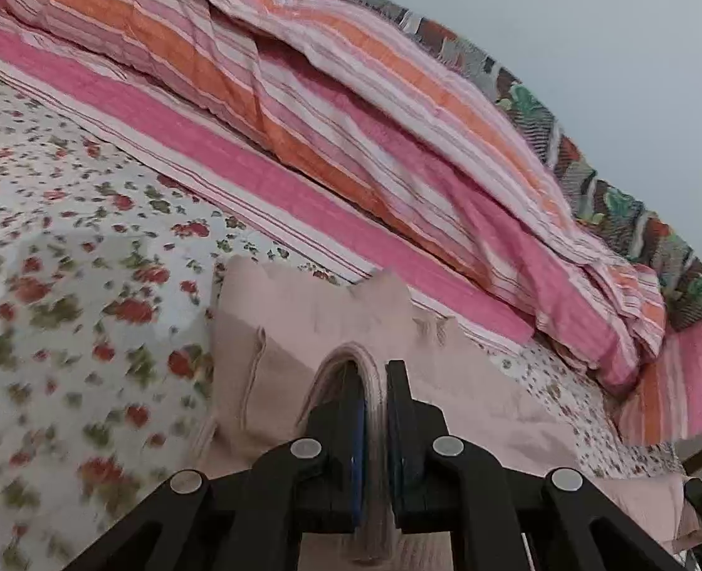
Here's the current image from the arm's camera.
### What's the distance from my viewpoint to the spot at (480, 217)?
~44.9cm

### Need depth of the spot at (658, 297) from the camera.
~57.0cm

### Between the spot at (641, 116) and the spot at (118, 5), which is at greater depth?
The spot at (641, 116)

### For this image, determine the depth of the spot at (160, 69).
~35.0cm

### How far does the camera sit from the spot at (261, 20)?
~32.7cm

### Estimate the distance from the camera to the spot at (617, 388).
~62.7cm

